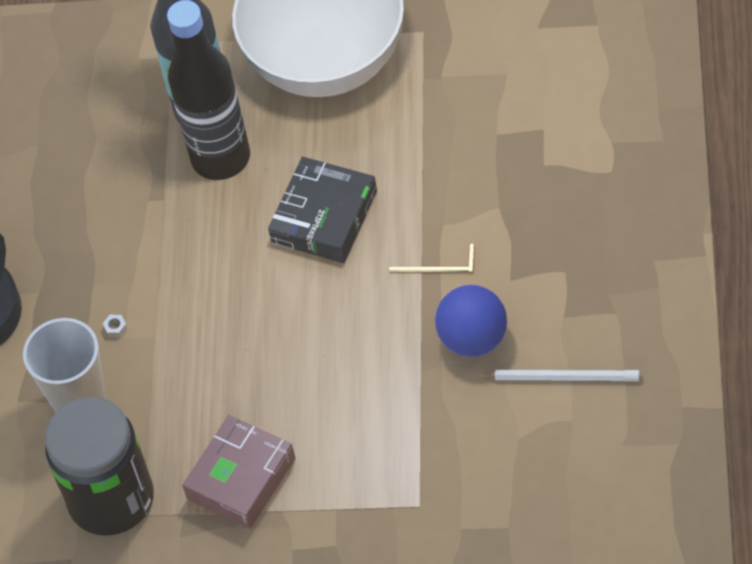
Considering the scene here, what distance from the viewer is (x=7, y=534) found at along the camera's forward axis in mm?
2707

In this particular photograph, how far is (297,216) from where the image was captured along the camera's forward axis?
2.82 meters

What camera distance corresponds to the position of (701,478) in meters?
2.67

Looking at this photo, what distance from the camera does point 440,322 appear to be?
2.72 m

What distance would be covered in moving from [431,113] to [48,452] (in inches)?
21.85

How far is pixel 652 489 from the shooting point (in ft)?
8.74

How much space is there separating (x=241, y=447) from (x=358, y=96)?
41.8 cm

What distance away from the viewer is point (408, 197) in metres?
2.85

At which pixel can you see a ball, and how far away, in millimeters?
(471,321), 2703 millimeters

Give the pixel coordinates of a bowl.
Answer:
(317, 41)

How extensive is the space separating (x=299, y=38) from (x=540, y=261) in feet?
1.18

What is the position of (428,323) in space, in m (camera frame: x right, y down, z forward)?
(0.049, 0.039, 2.779)

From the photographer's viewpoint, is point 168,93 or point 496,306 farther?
point 168,93

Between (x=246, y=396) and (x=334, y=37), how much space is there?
41.4 centimetres

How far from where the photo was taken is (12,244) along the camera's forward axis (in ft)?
9.43

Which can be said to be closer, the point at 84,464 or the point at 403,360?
the point at 84,464

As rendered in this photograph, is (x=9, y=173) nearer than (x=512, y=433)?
No

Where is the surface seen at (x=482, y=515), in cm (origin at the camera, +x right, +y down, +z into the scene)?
(9.6, 21.0, 266.8)

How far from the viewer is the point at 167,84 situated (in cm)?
287.3
